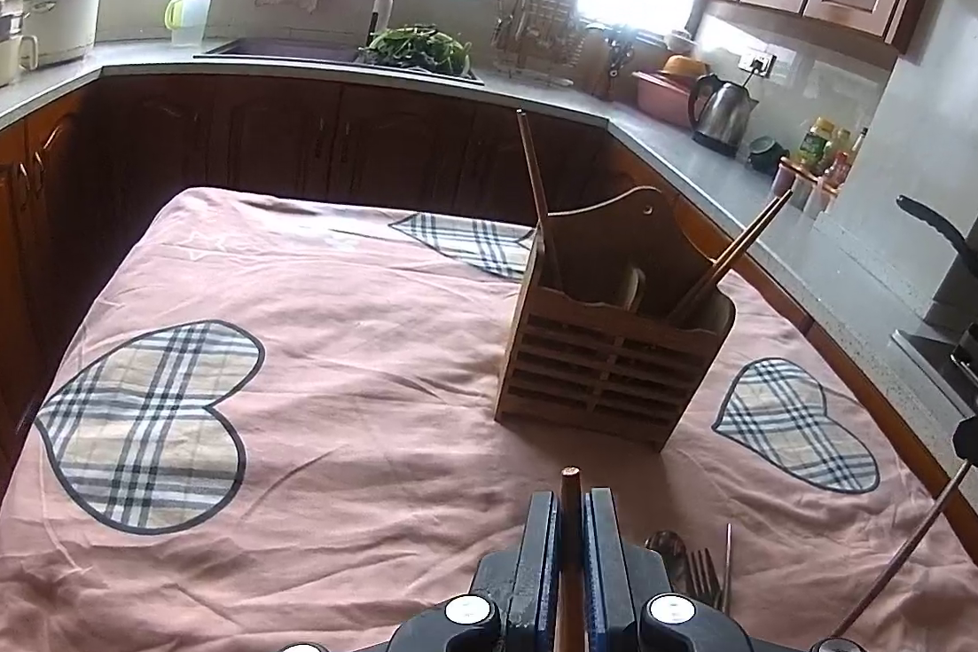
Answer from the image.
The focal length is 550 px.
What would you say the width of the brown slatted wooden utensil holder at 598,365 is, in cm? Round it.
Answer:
roughly 15 cm
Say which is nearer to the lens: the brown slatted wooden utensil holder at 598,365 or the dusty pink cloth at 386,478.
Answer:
the dusty pink cloth
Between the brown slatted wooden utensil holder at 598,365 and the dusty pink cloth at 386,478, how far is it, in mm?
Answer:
roughly 166 mm
